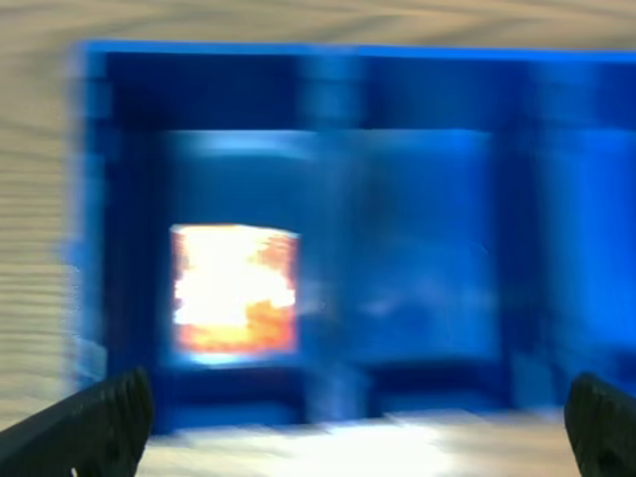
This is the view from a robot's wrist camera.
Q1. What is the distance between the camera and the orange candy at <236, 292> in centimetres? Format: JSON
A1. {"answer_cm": 22.8}

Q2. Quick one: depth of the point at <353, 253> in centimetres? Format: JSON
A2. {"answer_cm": 24.5}

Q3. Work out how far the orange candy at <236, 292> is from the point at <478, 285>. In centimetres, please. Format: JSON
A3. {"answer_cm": 13.8}

